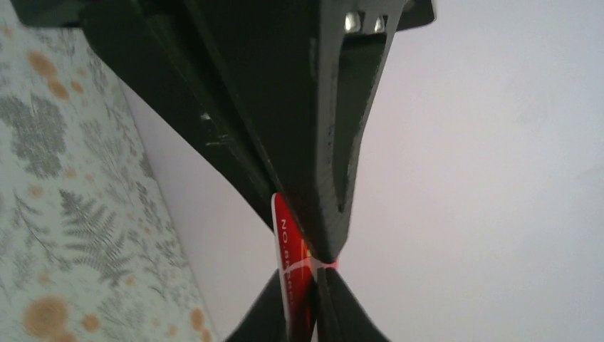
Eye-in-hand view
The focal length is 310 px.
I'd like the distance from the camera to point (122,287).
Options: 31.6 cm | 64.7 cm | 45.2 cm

45.2 cm

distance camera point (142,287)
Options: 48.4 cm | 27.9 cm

48.4 cm

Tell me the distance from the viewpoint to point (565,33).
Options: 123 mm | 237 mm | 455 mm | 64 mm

455 mm

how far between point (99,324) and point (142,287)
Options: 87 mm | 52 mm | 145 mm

87 mm

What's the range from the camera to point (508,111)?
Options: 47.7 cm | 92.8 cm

47.7 cm

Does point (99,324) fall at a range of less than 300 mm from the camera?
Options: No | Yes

No

